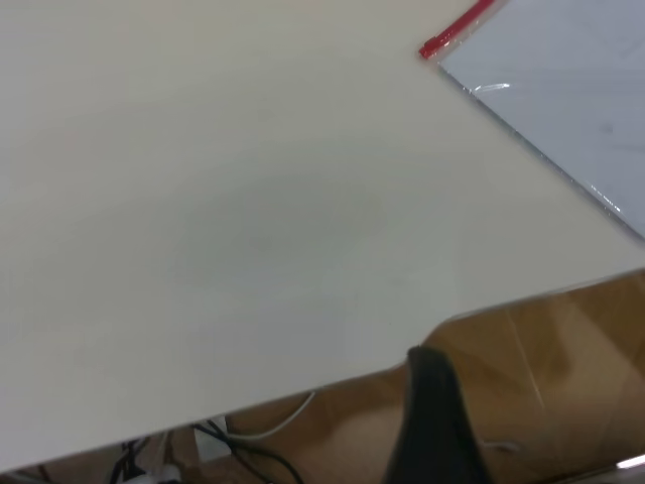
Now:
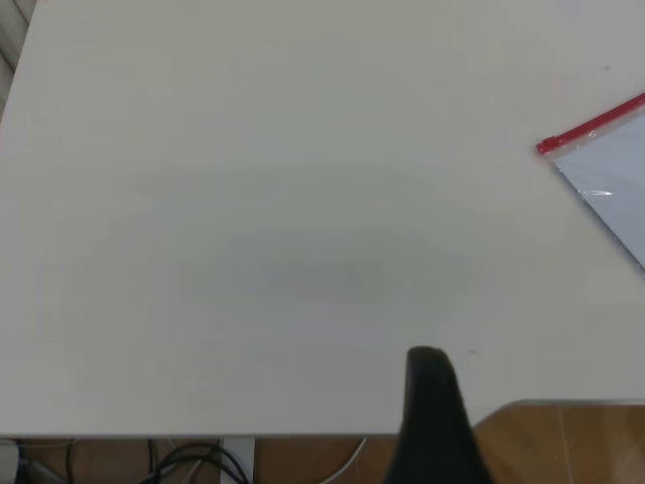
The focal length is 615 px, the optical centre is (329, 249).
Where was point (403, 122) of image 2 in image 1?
[277, 53]
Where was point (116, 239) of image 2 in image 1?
out of view
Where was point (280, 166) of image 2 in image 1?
[156, 131]
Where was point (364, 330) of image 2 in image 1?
[285, 285]
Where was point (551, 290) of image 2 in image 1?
[461, 199]
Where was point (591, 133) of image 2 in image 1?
[471, 24]
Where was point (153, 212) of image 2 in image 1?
[29, 213]
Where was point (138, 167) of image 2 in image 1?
out of view
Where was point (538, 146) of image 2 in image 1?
[421, 51]
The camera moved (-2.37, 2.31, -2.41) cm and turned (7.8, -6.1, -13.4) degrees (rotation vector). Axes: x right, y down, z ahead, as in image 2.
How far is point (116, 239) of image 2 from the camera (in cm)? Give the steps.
Same point in image 1: out of view, so can't triangulate
Estimated depth ≈ 51.5 cm
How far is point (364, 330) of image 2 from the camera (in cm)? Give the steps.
Same point in image 1: (285, 285)
Lens distortion: small
With the camera's turn undone = (285, 285) rotated by (-7.8, 6.1, 13.4) degrees = (333, 366)
Shift in y = 366 − 330 = 36 px
Pixels from centre = 366 − 249 = 117 px
Depth = (focal length × move down − pixels from centre × move ahead) ÷ shift = (615 × 2.31 − 117 × (-2.41)) ÷ 36 = (1420.65 − (-281.97)) ÷ 36 = 1702.62 ÷ 36 = 47.3 cm
